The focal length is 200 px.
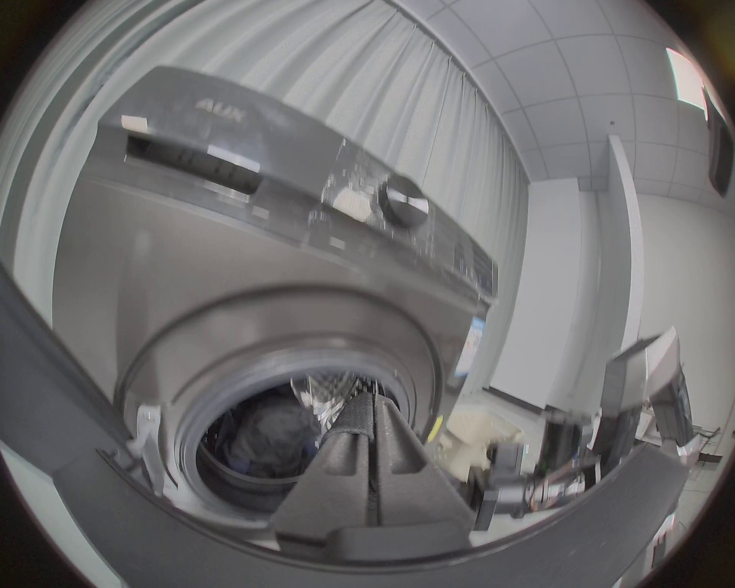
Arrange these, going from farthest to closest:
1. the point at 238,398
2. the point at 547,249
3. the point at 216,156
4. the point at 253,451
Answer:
1. the point at 547,249
2. the point at 253,451
3. the point at 238,398
4. the point at 216,156

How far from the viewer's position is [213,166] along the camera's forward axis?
104mm

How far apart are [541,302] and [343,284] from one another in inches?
99.96

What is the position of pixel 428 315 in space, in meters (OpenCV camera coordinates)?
(0.080, 0.029, 0.253)

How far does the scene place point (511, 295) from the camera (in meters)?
1.917

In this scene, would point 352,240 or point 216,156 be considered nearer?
point 216,156

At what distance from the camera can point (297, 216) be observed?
14.5 cm

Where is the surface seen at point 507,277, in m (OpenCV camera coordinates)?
(1.418, -0.165, 1.755)

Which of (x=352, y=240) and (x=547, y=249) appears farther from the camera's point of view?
(x=547, y=249)

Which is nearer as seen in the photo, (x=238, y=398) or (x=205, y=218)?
(x=205, y=218)

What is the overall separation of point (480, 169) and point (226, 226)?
1765mm

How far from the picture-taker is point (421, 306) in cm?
24.1

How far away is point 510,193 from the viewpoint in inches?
64.50

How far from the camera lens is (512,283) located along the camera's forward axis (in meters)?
1.887

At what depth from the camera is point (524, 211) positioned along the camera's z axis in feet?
6.434

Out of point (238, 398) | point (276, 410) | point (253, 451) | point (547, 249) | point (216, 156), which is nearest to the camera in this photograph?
point (216, 156)

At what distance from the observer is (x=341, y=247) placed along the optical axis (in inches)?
6.67

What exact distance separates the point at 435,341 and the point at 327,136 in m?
0.283

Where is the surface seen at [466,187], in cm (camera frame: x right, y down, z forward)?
(67.1, -71.7, 116.3)

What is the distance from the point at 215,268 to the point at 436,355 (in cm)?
29.2

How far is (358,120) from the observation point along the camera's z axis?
70.6 cm

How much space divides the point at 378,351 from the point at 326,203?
167 millimetres

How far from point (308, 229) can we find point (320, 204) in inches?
0.90
